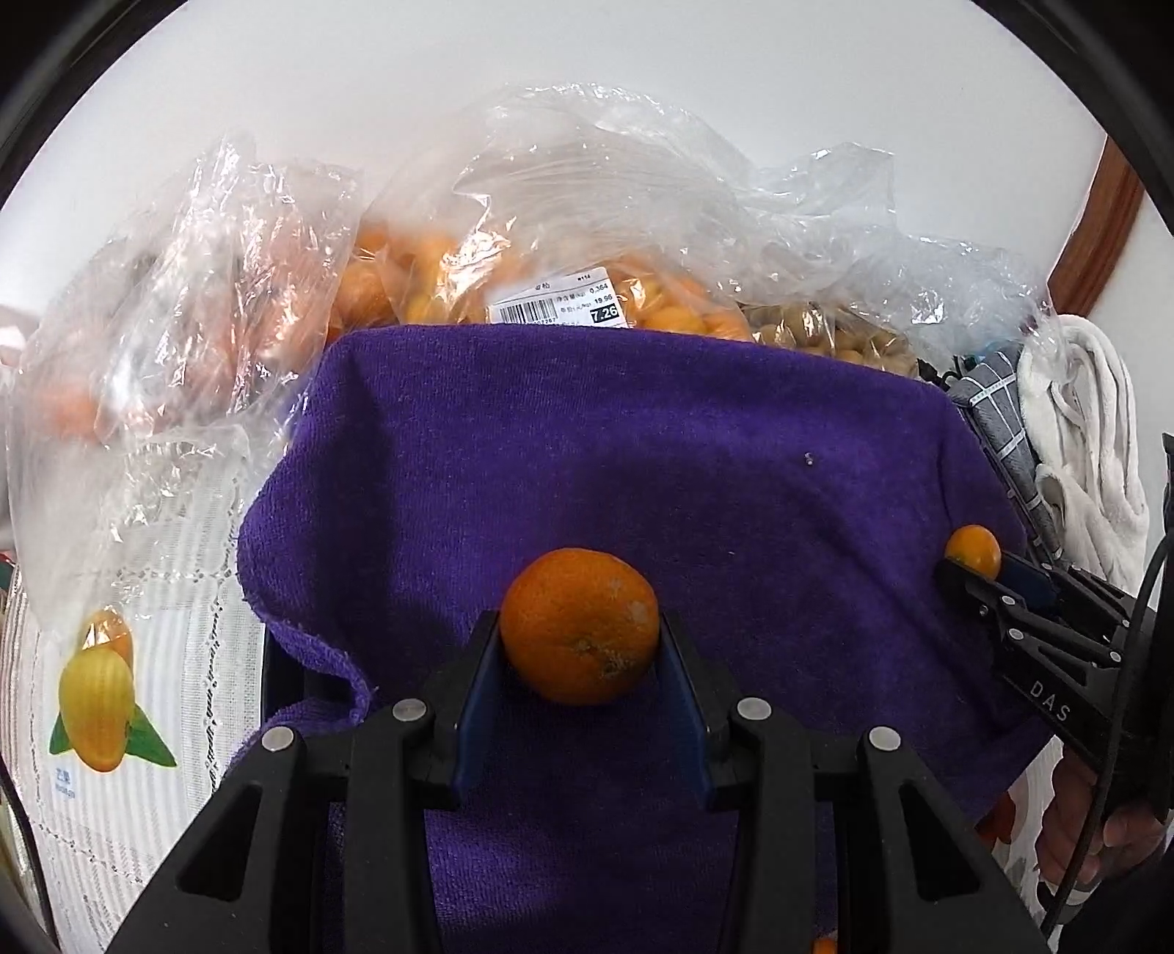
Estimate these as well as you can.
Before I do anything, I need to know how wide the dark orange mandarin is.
approx. 3.9 centimetres

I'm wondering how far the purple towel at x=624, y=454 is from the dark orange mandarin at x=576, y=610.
approx. 8.5 centimetres

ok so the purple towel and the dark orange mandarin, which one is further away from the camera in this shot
the purple towel

